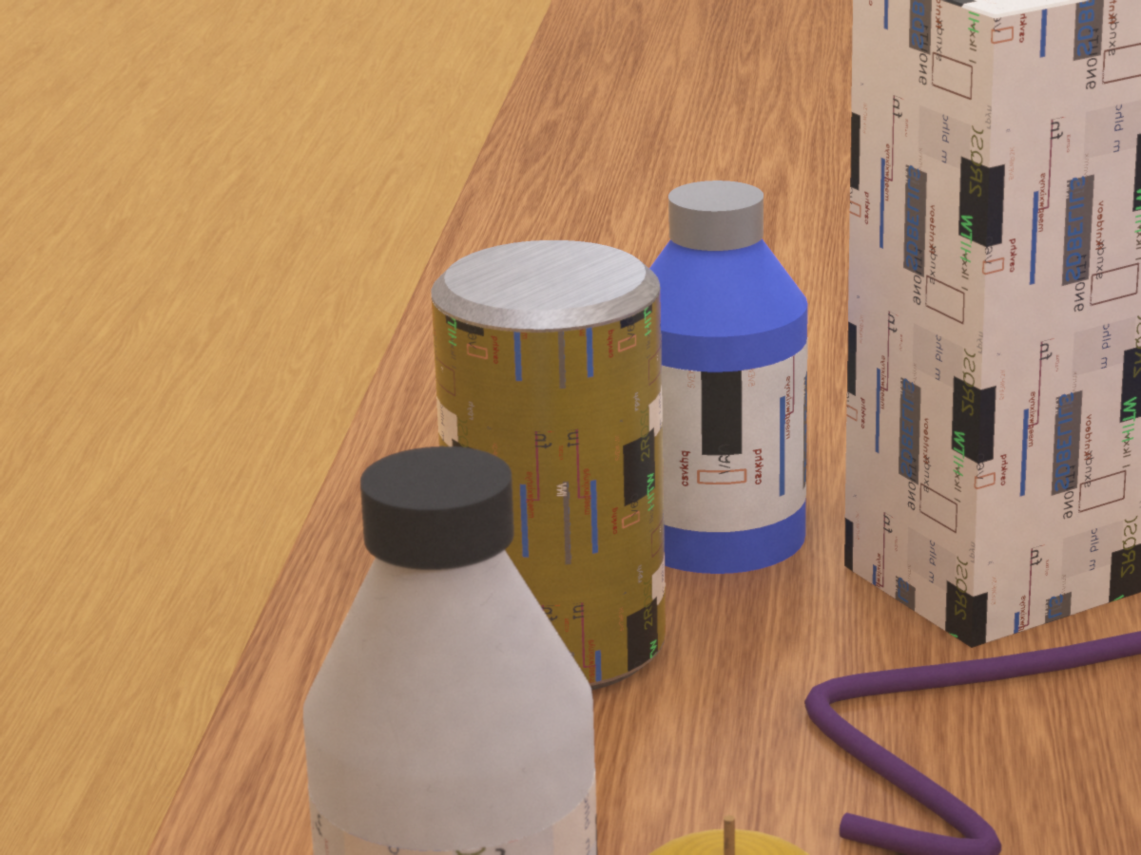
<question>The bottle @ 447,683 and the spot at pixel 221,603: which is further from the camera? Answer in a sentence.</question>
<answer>I'd go with the spot at pixel 221,603.</answer>
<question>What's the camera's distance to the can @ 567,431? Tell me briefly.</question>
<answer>73.8cm, roughly.</answer>
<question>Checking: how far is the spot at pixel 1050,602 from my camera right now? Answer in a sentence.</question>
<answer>I'd say 80.5cm.</answer>
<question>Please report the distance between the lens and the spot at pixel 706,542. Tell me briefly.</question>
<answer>Estimated at 84.1cm.</answer>
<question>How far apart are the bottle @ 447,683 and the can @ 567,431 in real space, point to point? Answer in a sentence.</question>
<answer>They're about 23.2cm apart.</answer>
